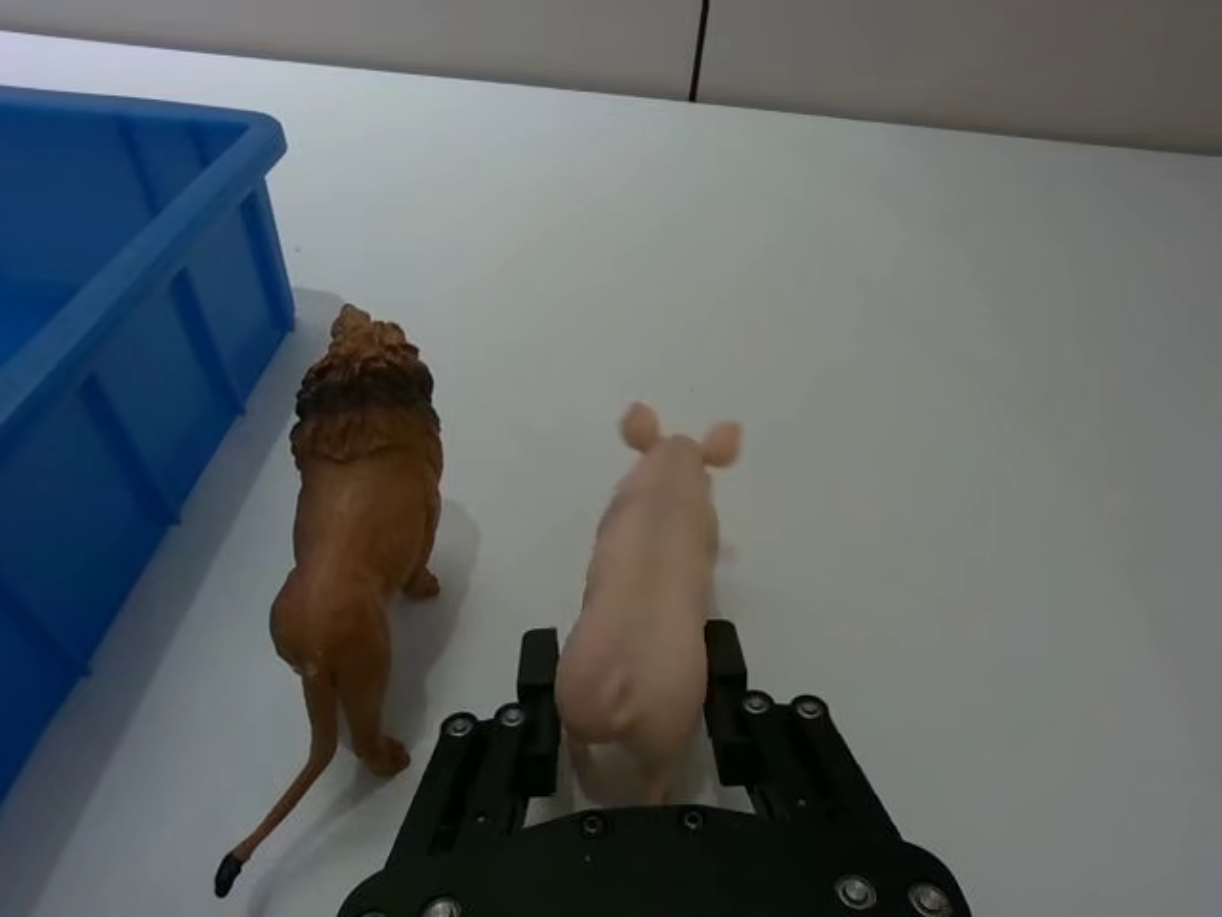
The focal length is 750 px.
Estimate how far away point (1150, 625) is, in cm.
21.7
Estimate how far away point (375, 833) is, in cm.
16.2
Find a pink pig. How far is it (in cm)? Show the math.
Location: (631, 679)
Opposite edges: (584, 595), (704, 619)
Size in pixels = sqrt((704 - 584)^2 + (619 - 595)^2) = 122 px
True size ≈ 2.6 cm
Depth = focal length * true size / size in pixels = 750 * 2.6 / 122 = 16.0 cm
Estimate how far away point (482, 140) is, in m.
0.410
